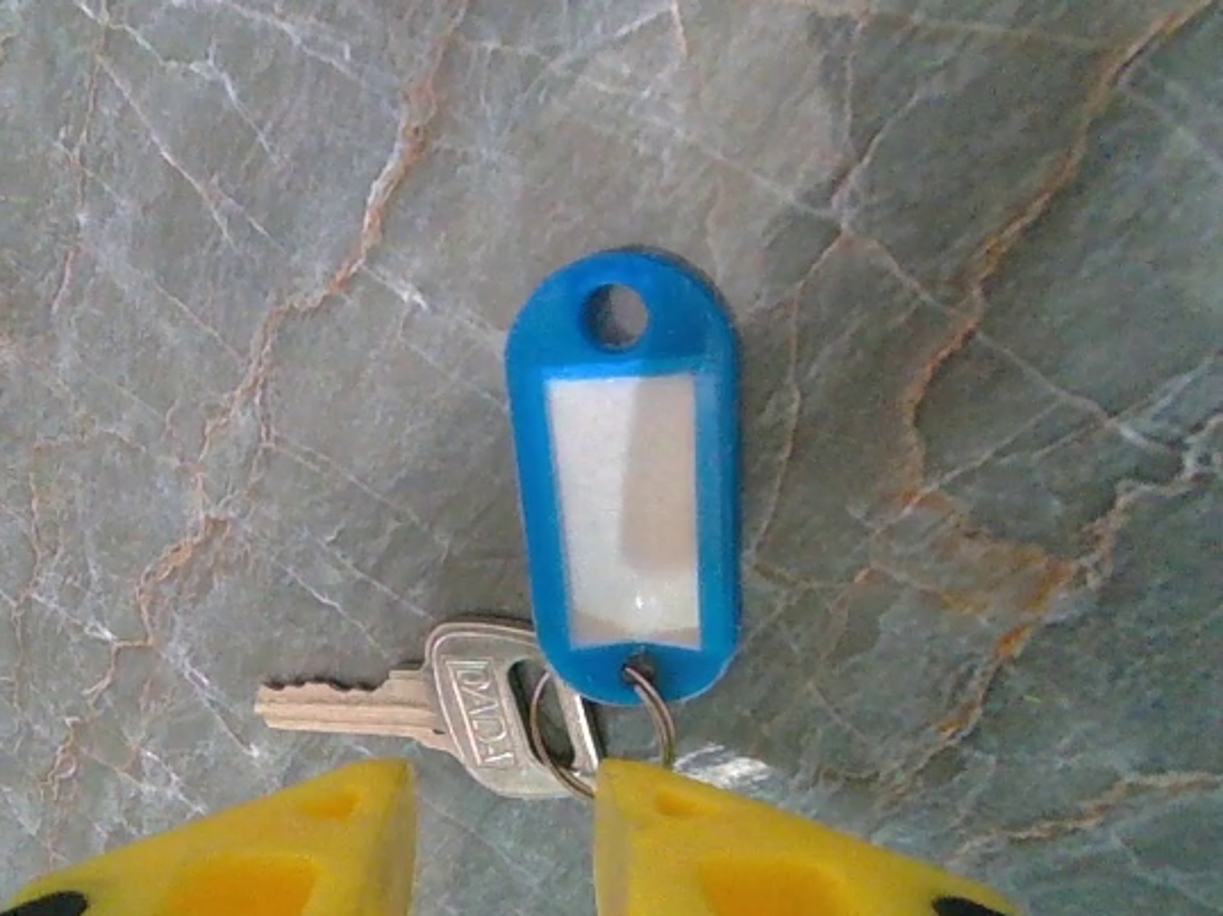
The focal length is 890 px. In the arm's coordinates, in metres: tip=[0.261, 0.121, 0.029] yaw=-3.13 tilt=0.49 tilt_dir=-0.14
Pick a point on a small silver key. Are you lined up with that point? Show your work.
Small silver key: at (458, 705)
Spot straight below the gripper: (562, 725)
Error right in the picture ≈ -0.014 m
Error up in the picture ≈ -0.001 m
Picture right, in the arm's axes = (cos(yaw), sin(yaw)) = (cos(-3.13), sin(-3.13)) = (-1.000, -0.012)
Picture up, in the arm's axes = (-sin(yaw), cos(yaw)) = (0.012, -1.000)
Move = error right × picture right + error up × picture up = -0.014 × (-1.000, -0.012) + (-0.001) × (0.012, -1.000) = (0.014, 0.001) m
New position = tip + move = (0.261, 0.121) + (0.014, 0.001) = (0.275, 0.122) m
Distance to move = √(0.014² + 0.001²) = 0.014 m
Lined up (within 0.02 m)? 0.014 < 0.02, so yes
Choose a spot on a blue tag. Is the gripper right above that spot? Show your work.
Blue tag: at (624, 403)
Spot straight below the gripper: (562, 725)
Error right in the picture ≈ 0.005 m
Error up in the picture ≈ 0.041 m
Picture right, in the arm's axes = (cos(yaw), sin(yaw)) = (cos(-3.13), sin(-3.13)) = (-1.000, -0.012)
Picture up, in the arm's axes = (-sin(yaw), cos(yaw)) = (0.012, -1.000)
Move = error right × picture right + error up × picture up = 0.005 × (-1.000, -0.012) + 0.041 × (0.012, -1.000) = (-0.005, -0.041) m
New position = tip + move = (0.261, 0.121) + (-0.005, -0.041) = (0.256, 0.080) m
Distance to move = √((-0.005)² + (-0.041)²) = 0.041 m
Lined up (within 0.02 m)? 0.041 ≥ 0.02, so no
